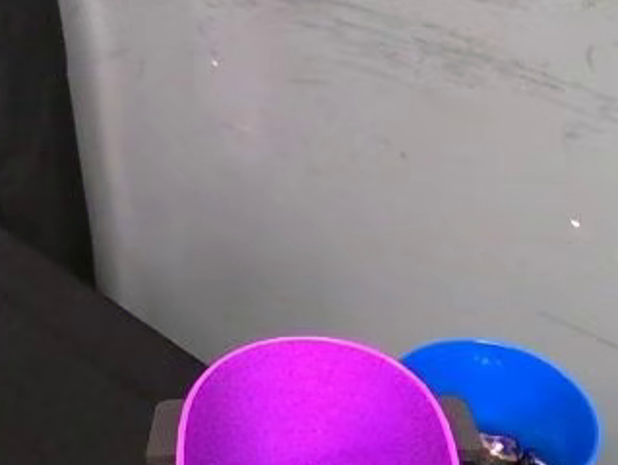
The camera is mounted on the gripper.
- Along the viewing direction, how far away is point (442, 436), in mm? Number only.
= 152
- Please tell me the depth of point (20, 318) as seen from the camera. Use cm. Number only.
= 53.4
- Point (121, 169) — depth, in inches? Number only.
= 39.9
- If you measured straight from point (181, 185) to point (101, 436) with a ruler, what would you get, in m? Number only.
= 0.514
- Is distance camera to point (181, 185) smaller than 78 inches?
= yes
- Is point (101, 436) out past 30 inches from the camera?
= no
